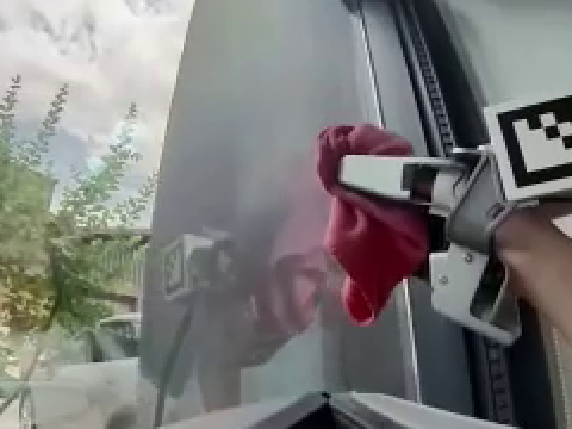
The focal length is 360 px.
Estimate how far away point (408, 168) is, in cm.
24.1
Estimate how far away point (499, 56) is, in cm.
48.5
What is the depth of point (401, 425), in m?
0.084
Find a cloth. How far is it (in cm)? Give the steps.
Pixel: (375, 234)
Opposite edges: (327, 226), (425, 217)
Apparent size = sqrt((425 - 327)**2 + (226 - 217)**2) = 98 px
Physical size ~ 7.9 cm
Depth = focal length * physical size / apparent size = 360 * 7.9 / 98 = 29.0 cm
